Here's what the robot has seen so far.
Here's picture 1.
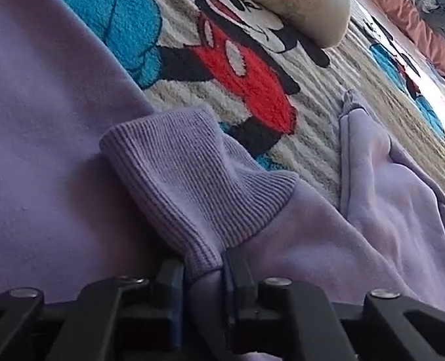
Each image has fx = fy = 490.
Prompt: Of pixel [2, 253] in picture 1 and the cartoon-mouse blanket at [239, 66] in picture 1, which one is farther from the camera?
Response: The cartoon-mouse blanket at [239, 66] in picture 1.

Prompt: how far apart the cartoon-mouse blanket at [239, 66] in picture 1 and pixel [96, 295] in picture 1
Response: 21.7 cm.

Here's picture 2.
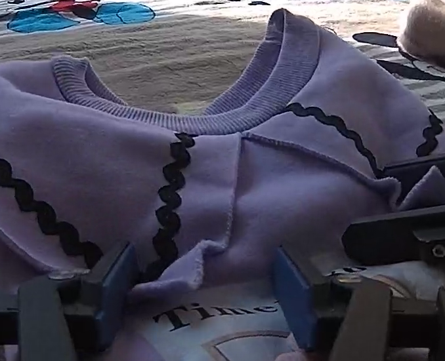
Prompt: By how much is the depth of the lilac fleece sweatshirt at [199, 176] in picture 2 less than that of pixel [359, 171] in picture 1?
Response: 11.7 cm.

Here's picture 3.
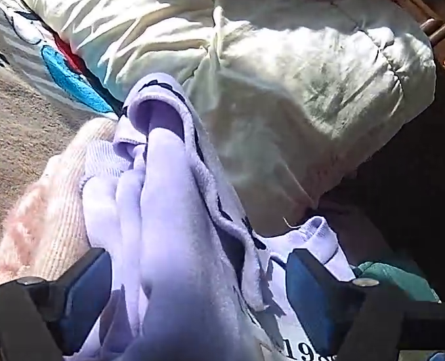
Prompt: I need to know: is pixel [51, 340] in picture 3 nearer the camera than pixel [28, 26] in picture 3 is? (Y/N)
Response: Y.

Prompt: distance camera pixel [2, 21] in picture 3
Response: 42.4 cm.

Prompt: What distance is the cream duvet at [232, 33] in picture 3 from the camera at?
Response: 47.1 cm.

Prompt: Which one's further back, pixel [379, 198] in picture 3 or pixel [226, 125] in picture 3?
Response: Pixel [379, 198] in picture 3.

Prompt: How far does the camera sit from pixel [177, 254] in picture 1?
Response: 14.4 cm.

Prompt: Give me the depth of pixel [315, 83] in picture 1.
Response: 36.9 cm.

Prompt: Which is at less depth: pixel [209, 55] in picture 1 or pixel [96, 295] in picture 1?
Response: Pixel [96, 295] in picture 1.

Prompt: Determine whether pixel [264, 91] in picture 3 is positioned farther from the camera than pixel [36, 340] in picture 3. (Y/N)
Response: Y.

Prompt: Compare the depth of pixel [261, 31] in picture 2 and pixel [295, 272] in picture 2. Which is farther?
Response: Pixel [261, 31] in picture 2.

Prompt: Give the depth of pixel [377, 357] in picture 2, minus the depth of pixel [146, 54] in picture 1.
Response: -15.4 cm.

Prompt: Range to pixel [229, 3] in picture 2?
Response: 63.9 cm.

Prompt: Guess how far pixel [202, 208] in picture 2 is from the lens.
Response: 16.4 cm.

